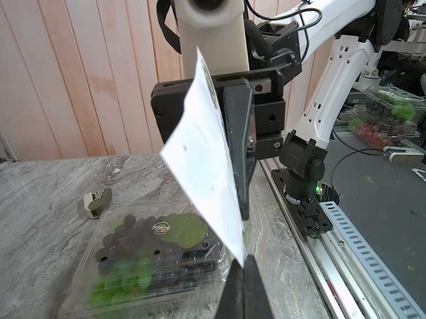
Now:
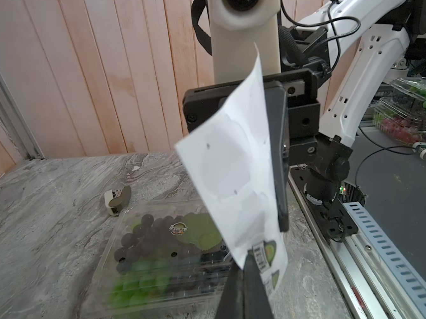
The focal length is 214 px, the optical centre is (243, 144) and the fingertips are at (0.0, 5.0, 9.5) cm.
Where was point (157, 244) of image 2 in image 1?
[139, 243]
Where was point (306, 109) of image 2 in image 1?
[273, 107]
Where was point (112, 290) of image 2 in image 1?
[93, 289]
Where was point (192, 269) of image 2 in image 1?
[174, 265]
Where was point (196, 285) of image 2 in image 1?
[178, 281]
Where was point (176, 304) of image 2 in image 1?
[158, 300]
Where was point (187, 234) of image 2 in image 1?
[170, 233]
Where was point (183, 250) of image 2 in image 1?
[165, 249]
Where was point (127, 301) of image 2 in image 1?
[108, 299]
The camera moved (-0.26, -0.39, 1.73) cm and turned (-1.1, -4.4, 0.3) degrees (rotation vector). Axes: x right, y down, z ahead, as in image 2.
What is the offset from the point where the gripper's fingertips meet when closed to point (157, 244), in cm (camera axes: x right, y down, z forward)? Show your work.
Same point in image 1: (139, 243)
Lens distortion: small
Corrected for the turn = (139, 243) rotated by (1.1, 4.4, -0.3) degrees = (160, 235)
Shift in y = 235 - 244 = -9 px, too small to triangulate
Depth ≈ 29.7 cm
Right of the camera ≈ -12.0 cm
Down from the camera ≈ 12.9 cm
From the fingertips = (right, down, depth) - fingertips = (-12.0, 12.9, 29.7) - (0.0, 5.0, 9.5) = (-12.0, 7.9, 20.2) cm
Would closing now pinch that exact spot? no
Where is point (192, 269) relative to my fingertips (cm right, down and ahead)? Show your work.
Same point in image 1: (174, 265)
Lens distortion: small, but non-square pixels can throw off triangulation
Depth ≈ 28.6 cm
Right of the camera ≈ -6.8 cm
Down from the camera ≈ 15.6 cm
From the fingertips = (right, down, depth) - fingertips = (-6.8, 15.6, 28.6) - (0.0, 5.0, 9.5) = (-6.8, 10.6, 19.1) cm
Would closing now pinch that exact spot? no
